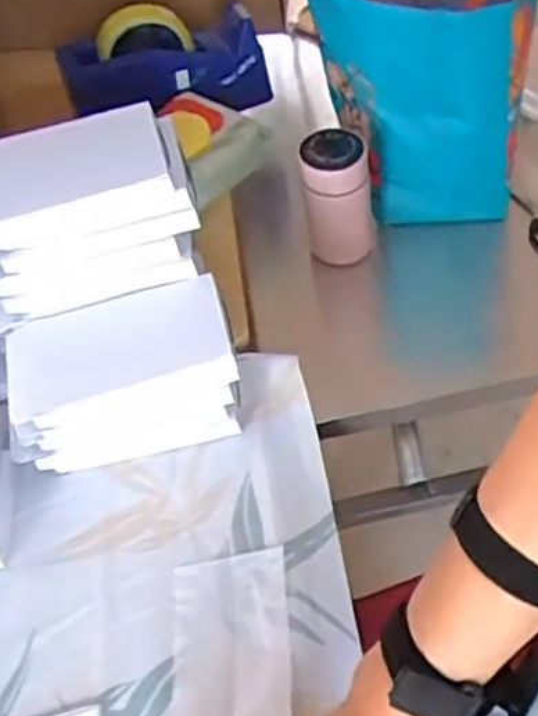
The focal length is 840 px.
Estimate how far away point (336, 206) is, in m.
0.78
